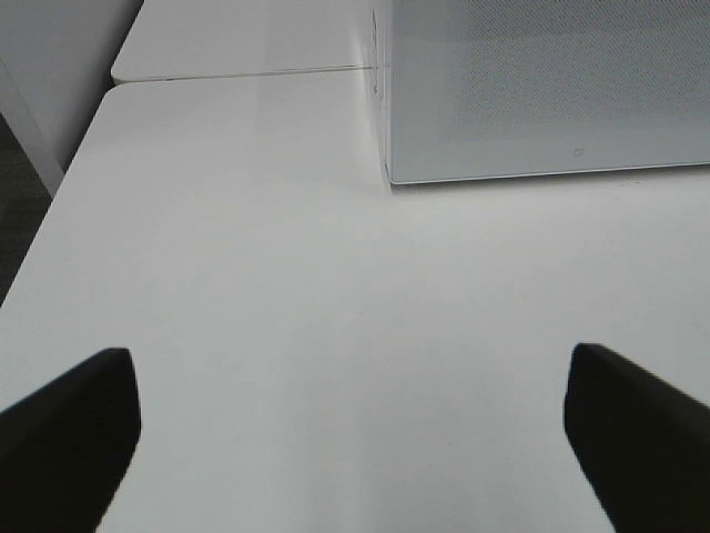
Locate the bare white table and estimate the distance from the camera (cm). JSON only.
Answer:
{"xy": [279, 255], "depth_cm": 47.0}

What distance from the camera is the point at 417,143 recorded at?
0.460 meters

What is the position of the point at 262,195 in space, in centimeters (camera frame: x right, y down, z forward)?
(-8.6, -4.4, 52.1)

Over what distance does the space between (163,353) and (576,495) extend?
295 mm

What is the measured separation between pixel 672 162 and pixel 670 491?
0.482m

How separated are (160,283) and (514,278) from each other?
289 mm

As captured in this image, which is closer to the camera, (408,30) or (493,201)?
(408,30)

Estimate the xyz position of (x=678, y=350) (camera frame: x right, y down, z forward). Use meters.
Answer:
(0.225, 0.074, 0.382)

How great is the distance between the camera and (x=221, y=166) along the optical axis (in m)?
0.556

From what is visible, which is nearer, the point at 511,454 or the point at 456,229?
the point at 511,454

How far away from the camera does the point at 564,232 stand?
46.1 cm

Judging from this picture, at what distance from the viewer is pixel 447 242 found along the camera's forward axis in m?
0.465

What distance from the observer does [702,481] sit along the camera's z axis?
79 millimetres

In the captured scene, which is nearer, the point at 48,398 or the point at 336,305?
the point at 48,398

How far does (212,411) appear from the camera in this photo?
37.9 cm

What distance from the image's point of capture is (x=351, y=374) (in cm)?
39.0

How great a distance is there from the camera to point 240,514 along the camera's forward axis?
0.333 metres

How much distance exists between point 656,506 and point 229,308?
376mm
